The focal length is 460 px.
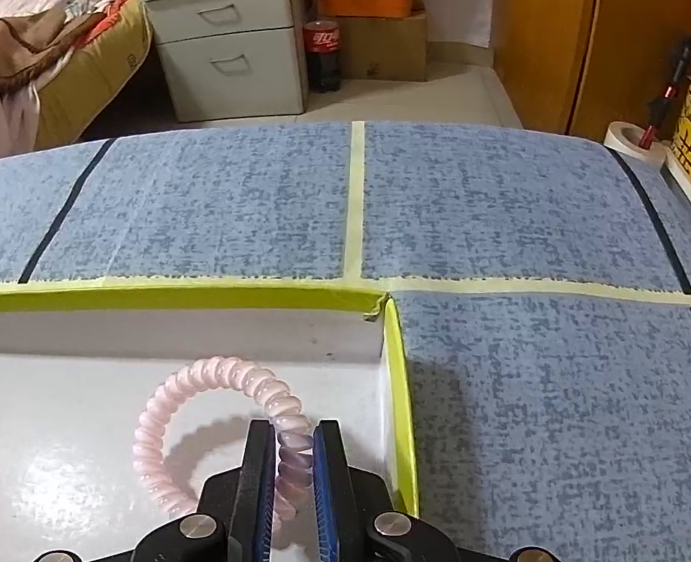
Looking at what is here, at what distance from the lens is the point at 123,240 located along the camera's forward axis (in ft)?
0.640

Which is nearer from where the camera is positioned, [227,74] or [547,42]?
[547,42]

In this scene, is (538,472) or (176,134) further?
(176,134)

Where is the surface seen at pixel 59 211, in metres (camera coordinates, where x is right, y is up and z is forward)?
(-0.153, 0.041, 0.215)

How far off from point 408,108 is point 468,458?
4.219 feet

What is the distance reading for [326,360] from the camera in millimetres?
150

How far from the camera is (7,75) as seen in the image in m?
0.646

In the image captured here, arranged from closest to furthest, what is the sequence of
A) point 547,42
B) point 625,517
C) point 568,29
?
point 625,517 < point 568,29 < point 547,42

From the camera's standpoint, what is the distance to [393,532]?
70 millimetres

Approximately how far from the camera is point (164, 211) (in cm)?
20.6

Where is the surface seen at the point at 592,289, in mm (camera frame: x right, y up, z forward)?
(102, -2, 171)

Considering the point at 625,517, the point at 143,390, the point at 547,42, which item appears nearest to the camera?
the point at 625,517

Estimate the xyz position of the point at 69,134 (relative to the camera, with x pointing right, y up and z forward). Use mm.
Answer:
(-570, 324, 818)

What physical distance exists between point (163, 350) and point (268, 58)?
3.859 feet

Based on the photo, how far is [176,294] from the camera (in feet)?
0.445

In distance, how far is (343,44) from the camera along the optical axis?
129.9cm

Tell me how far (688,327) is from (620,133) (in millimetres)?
804

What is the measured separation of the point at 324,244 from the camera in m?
0.188

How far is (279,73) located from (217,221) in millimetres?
1116

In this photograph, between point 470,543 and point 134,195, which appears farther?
point 134,195

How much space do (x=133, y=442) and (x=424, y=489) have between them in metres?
0.088

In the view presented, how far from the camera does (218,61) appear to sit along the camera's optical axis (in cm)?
112.7

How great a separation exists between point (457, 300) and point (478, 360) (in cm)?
2.6
